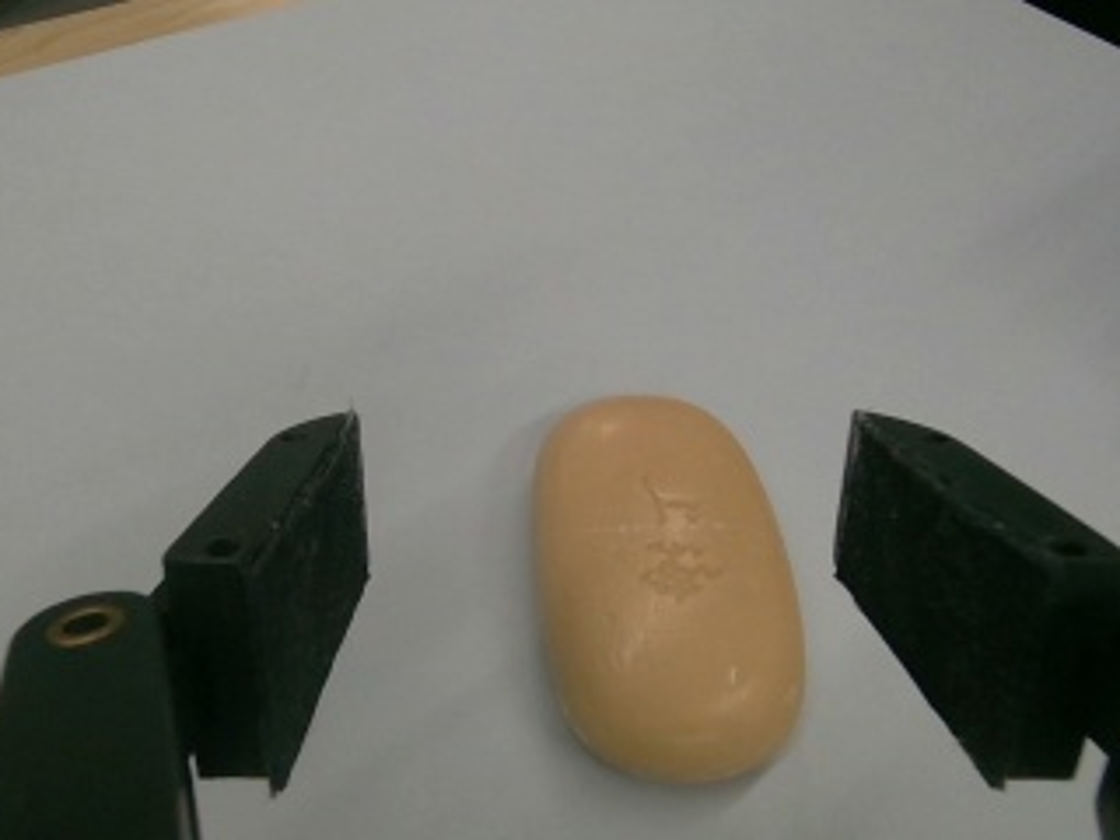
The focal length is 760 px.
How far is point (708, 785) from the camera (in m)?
0.160
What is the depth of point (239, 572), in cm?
6.7
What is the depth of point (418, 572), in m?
0.184
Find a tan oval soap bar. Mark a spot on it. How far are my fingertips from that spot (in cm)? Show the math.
Where the fingertips would meet: at (586, 470), depth ≈ 11.4 cm
Tan oval soap bar: at (666, 600), depth ≈ 15.9 cm
Forward = object depth - fingertip depth = 15.9 - 11.4 = 4.5 cm
Right of the fingertips ≈ 2.1 cm
Down from the fingertips ≈ 3.0 cm
Distance = √(forward² + right² + down²) = √(4.5² + 2.1² + 3.0²) = 5.8 cm
